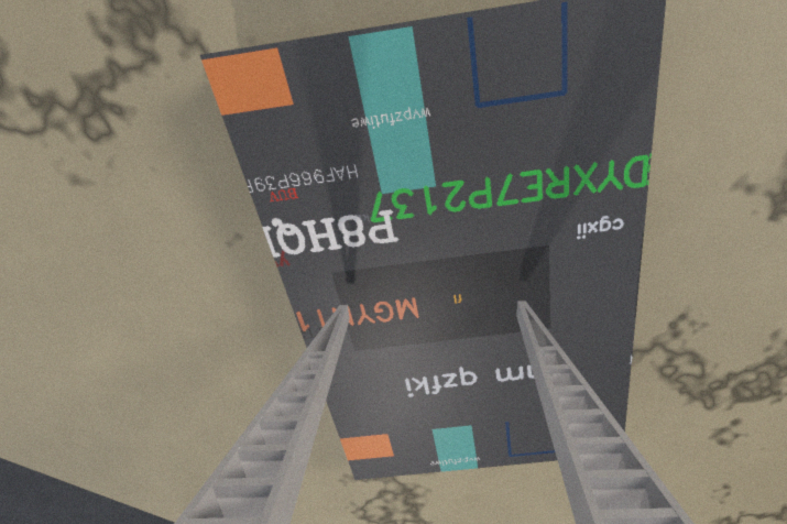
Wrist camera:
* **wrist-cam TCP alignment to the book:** 1 cm to the right; 3 cm up
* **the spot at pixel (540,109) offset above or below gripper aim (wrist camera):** 7 cm up
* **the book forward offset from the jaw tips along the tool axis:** 1 cm
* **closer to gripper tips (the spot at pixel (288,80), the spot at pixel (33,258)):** The spot at pixel (288,80)
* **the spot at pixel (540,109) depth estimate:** 13 cm
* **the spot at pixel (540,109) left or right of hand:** Right
